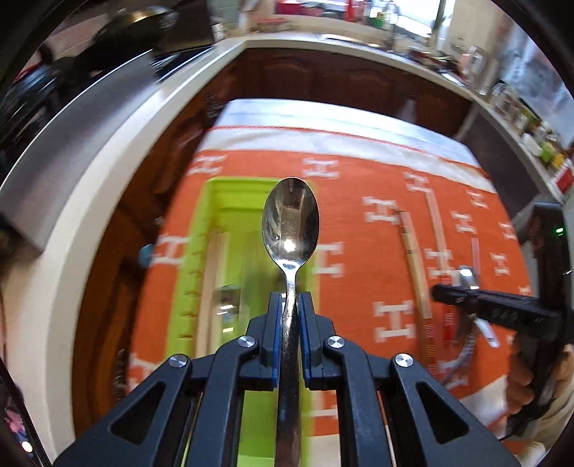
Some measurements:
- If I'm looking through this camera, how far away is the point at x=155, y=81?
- ~10.8 inches
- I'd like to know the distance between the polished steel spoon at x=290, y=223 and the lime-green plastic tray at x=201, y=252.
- ~4.5 inches
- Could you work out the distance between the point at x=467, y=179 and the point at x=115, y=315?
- ~27.5 inches
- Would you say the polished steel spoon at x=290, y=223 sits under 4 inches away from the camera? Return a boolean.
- False
